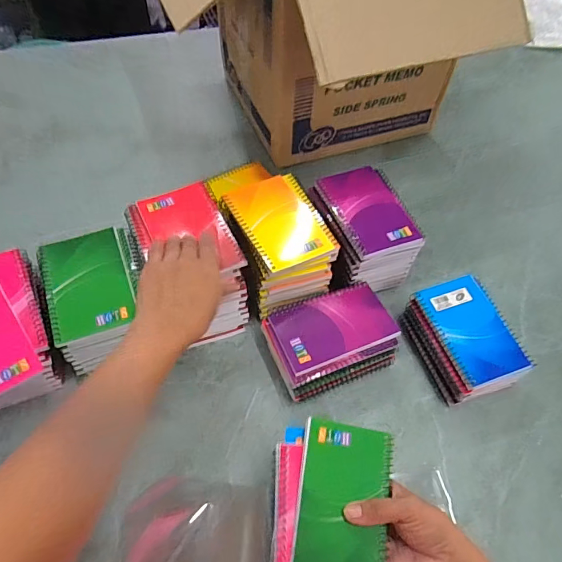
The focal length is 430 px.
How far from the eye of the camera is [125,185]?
27.35 inches

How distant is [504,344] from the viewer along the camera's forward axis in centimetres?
47.0

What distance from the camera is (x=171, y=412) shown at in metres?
0.471

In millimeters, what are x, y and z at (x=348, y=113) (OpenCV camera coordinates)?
(108, -262, 688)

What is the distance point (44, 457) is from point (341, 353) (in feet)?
0.960

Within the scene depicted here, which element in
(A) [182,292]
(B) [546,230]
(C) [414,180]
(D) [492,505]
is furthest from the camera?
(C) [414,180]

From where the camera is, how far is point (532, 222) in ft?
2.171

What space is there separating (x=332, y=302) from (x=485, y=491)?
264 millimetres

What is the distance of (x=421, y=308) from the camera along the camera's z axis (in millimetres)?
501

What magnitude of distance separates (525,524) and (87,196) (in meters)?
0.713

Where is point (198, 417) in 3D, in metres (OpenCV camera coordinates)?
(-0.091, 0.152, 0.470)

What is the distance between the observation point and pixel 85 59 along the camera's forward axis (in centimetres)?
89.0

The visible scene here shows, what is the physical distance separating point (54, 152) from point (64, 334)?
1.375 feet

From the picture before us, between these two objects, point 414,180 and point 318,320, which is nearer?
point 318,320

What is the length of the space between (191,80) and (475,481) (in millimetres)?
828

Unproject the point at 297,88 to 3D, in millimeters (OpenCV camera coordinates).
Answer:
(25, -267, 617)

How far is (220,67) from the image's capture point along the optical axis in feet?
2.885

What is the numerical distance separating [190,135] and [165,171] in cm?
10.0

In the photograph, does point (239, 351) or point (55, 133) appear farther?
point (55, 133)

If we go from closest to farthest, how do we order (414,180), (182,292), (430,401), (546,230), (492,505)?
(182,292) → (492,505) → (430,401) → (546,230) → (414,180)

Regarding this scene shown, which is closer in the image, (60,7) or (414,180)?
(414,180)

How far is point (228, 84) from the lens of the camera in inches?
33.57

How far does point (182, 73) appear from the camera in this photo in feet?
2.866
